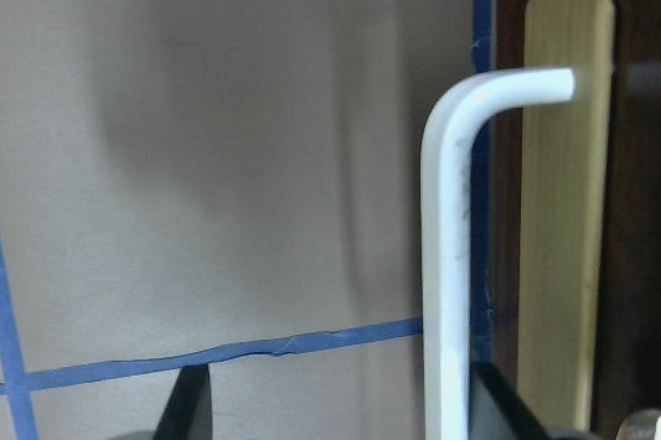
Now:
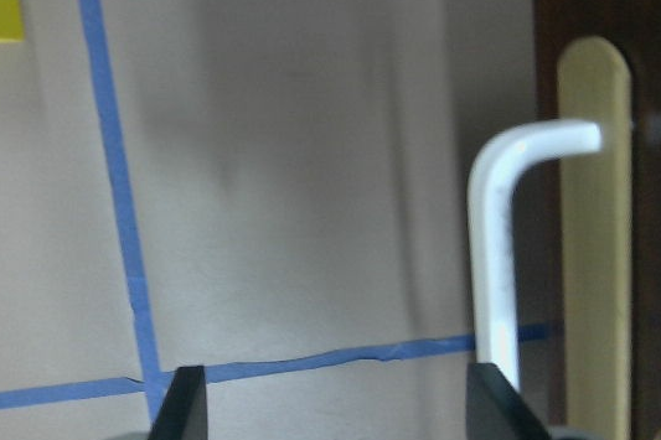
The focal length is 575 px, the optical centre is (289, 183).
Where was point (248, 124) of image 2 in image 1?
[123, 97]
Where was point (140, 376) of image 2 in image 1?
[1, 377]
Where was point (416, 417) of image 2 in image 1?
[310, 414]
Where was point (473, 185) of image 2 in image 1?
moved
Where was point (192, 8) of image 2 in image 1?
out of view
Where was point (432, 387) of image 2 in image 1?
[327, 382]
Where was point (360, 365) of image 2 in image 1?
[250, 360]
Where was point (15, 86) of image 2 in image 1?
out of view
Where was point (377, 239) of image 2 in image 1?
[268, 226]
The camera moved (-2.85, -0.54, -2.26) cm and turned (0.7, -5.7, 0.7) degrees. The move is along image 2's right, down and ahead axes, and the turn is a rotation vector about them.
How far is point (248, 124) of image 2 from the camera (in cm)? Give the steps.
Same point in image 1: (123, 97)
Lens distortion: small
With the camera's turn undone = (123, 97) rotated by (-0.7, 5.7, -0.7) degrees = (183, 108)
Parallax in x = 183 - 248 = -65 px
Pixels from centre = 183 - 289 = -106 px
Depth = (focal length · move right - pixels from centre · move ahead) / parallax = (575 · (-2.85) - (-106) · (-2.26)) / (-65) = (-1638.75 - 239.56) / (-65) = -1878.31 / (-65) = 28.9 cm
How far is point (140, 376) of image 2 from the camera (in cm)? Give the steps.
Same point in image 1: (1, 377)
Lens distortion: small
With the camera's turn undone = (1, 377) rotated by (-0.7, 5.7, -0.7) degrees = (71, 379)
Parallax in x = 71 - 140 = -69 px
Pixels from centre = 71 - 289 = -218 px
Depth = (focal length · move right - pixels from centre · move ahead) / parallax = (575 · (-2.85) - (-218) · (-2.26)) / (-69) = (-1638.75 - 492.68) / (-69) = -2131.43 / (-69) = 30.9 cm
